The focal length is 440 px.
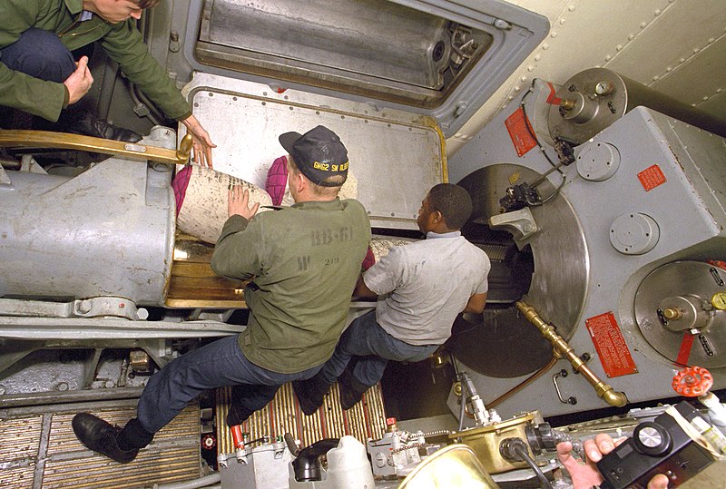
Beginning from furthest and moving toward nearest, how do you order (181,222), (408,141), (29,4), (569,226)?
(408,141) > (569,226) > (181,222) > (29,4)

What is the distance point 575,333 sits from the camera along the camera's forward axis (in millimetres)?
2090

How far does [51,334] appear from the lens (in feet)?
4.72

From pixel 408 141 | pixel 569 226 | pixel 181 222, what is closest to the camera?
pixel 181 222

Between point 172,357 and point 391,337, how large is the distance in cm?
106

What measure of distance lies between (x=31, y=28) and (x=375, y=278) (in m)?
1.50

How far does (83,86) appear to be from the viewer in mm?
1504

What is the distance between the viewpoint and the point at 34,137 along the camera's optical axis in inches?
54.8

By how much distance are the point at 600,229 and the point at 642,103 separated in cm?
74

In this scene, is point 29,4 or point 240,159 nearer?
point 29,4

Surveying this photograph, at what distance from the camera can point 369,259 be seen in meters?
2.14

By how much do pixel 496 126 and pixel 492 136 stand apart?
0.06 m

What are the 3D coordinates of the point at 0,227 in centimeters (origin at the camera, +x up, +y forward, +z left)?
(5, 132, 109)

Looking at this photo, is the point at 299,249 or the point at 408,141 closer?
the point at 299,249

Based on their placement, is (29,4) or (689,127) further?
(689,127)

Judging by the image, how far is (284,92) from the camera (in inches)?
94.7

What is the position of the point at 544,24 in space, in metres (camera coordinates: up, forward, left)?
(1.08, 2.14, -0.89)

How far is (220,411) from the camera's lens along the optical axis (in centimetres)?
234

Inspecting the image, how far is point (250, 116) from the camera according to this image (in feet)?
7.50

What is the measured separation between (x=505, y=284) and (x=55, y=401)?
2351 mm

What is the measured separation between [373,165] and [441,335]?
1046 mm

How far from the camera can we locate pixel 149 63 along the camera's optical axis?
181cm

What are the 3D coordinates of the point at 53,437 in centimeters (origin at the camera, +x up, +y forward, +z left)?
(-87, 196, 139)
